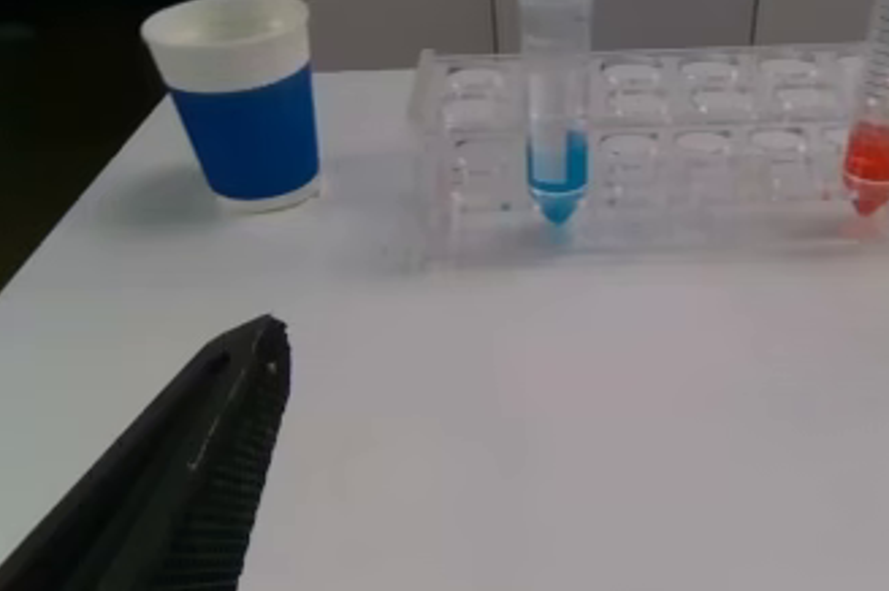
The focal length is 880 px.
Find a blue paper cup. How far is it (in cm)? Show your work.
Pixel: (258, 115)
Endpoints: (177, 107), (309, 97)
Apparent size = sqrt((309 - 177)^2 + (107 - 97)^2) = 132 px
Actual size: about 6.2 cm
Distance = focal length * actual size / apparent size = 880 * 6.2 / 132 = 41.3 cm
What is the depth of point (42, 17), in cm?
300.8
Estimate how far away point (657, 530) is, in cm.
29.1
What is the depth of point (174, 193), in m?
0.48
